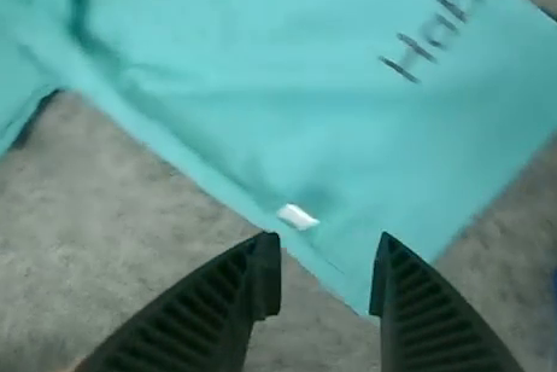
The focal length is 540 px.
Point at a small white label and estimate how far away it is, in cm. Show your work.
Pixel: (291, 214)
Endpoints: (282, 207), (311, 227)
Size in pixels = √((311 − 282)² + (227 − 207)²) = 35 px
Physical size ≈ 1.6 cm
Distance = focal length × physical size ÷ size in pixels = 540 × 1.6 ÷ 35 = 24.7 cm
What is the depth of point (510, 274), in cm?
26.8
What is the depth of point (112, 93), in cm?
23.2
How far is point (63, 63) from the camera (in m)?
0.230
